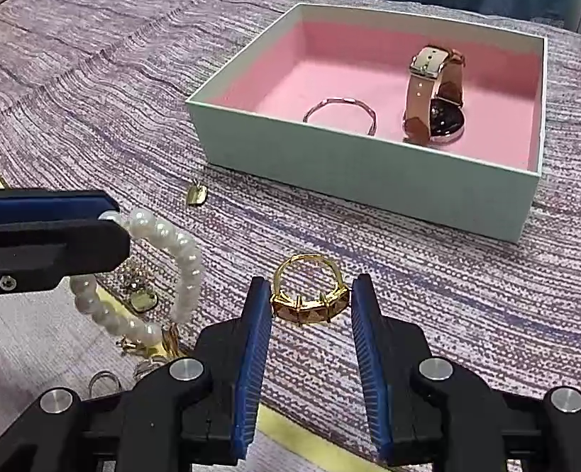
### Work out how far point <277, 362> is from the camera's viewpoint. Answer in a sentence.
I'd say 18.3 cm.

### What's the spatial distance between point <277, 362> and point <321, 14>? Tell me briefly.
Estimated: 26.1 cm.

### Tell me if point <404, 6> is farther away than point <321, 14>.
yes

### Camera distance of point <254, 89>? Answer in a sentence.
It's 29.7 cm away.

### What depth does the camera see point <398, 341> at? Tell me briefly.
Approximately 9.3 cm.

### Of the two, point <321, 385> and point <360, 207>, which one is farther back? Answer in a sentence.
Point <360, 207> is further.

### What distance separates point <360, 207> from point <404, 6>? Answer in a sentence.
It's about 29.7 cm.

